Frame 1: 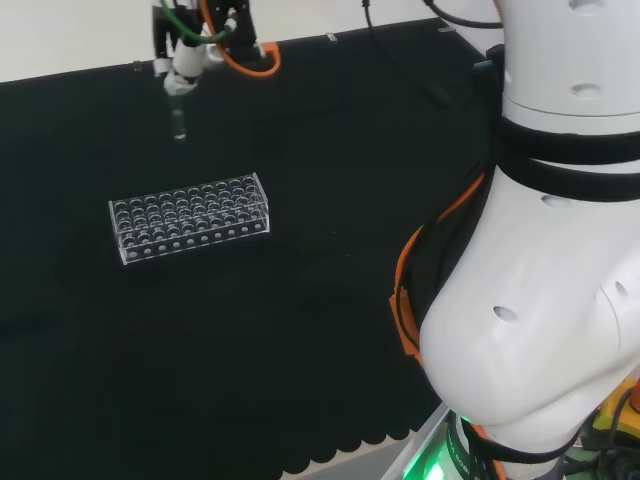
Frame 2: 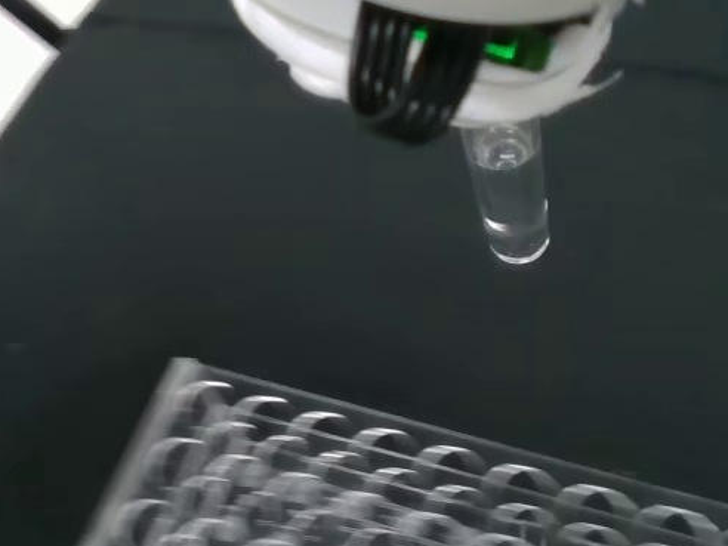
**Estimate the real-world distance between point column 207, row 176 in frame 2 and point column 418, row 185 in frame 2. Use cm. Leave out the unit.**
12.0

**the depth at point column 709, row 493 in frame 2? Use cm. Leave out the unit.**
36.0

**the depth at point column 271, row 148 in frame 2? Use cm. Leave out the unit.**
51.3

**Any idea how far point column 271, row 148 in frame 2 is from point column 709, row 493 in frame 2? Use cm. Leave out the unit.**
28.8

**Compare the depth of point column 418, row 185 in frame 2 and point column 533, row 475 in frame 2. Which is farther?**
point column 418, row 185 in frame 2

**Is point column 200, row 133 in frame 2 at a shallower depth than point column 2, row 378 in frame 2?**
no

